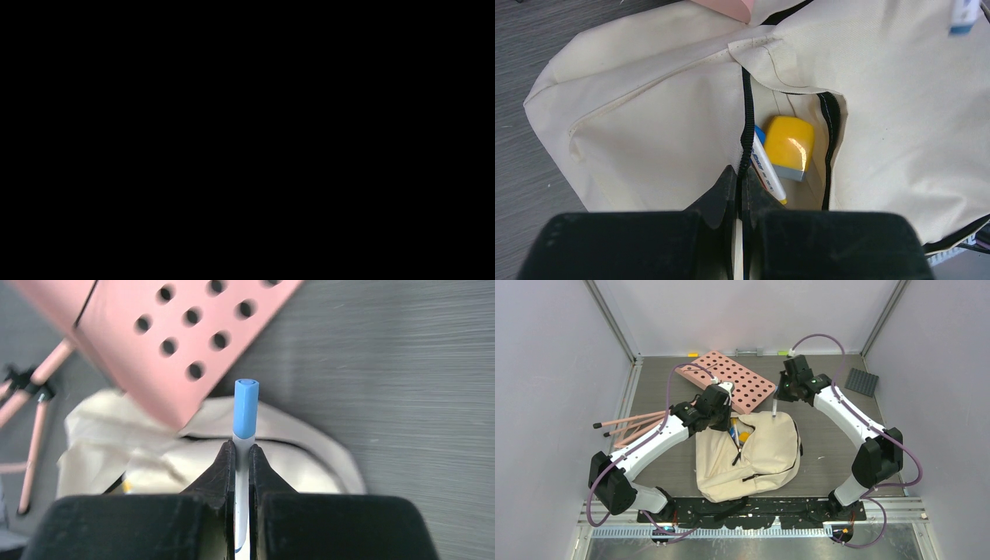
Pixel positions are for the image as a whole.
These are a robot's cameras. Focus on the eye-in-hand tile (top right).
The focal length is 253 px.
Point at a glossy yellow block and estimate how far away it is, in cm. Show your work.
Pixel: (790, 146)
Edges: (782, 177), (794, 116)
Apparent span = √((794 − 782)² + (177 − 116)²) = 62 px
Physical span ≈ 5.4 cm
Distance from the camera = focal length × physical span ÷ apparent span = 253 × 5.4 ÷ 62 = 22.0 cm
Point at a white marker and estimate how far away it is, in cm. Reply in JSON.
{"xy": [768, 172], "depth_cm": 18.9}
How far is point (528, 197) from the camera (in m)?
0.27
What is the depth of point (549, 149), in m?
0.21
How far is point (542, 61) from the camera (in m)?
0.25
